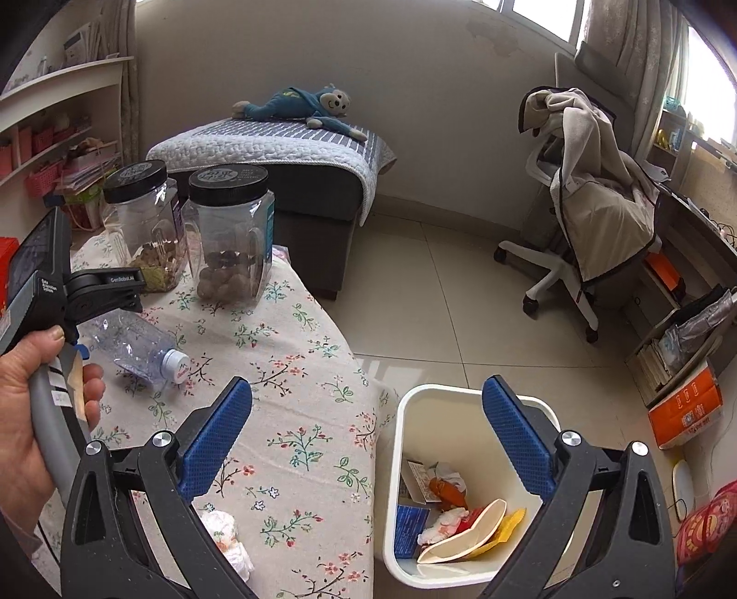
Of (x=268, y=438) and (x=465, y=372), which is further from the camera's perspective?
(x=465, y=372)

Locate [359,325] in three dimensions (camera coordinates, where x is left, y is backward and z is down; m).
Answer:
(0.025, -0.710, 0.059)

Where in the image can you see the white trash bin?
(406,414)

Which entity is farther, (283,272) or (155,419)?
(283,272)

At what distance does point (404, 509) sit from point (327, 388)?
0.230 metres

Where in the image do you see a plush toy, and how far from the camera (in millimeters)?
(294, 105), 670 millimeters

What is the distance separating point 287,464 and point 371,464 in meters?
0.077

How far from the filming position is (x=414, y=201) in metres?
1.167

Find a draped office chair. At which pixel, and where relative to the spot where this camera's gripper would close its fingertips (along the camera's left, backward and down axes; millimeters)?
(594, 202), offset (-614, -428, -305)

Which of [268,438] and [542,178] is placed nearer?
[268,438]

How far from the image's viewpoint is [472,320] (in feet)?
2.652

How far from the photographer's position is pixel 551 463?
0.058 metres

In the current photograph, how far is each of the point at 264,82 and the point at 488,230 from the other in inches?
46.41

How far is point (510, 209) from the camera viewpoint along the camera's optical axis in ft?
3.873

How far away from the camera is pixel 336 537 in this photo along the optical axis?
17.1 centimetres

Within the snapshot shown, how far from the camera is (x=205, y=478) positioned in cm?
6.4

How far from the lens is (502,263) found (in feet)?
3.663

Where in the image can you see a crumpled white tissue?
[225, 539]

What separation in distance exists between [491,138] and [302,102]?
764 millimetres

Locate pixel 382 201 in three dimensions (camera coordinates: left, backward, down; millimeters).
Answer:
(-56, -1162, -428)

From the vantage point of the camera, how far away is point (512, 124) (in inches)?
35.61
